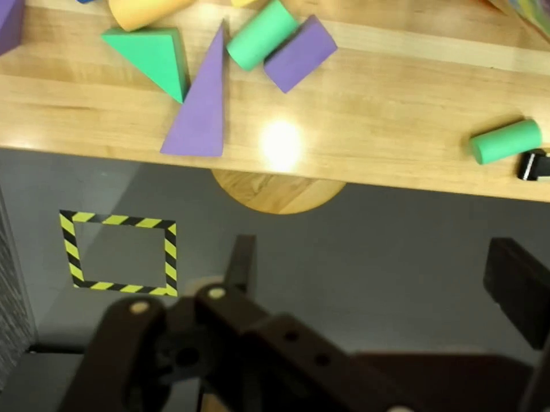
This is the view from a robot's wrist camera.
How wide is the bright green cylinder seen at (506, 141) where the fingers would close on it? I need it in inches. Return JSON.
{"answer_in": 1.5}

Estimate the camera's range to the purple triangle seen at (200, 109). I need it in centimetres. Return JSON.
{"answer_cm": 47.2}

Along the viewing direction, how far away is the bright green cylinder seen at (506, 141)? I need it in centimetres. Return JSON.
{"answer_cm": 51.2}

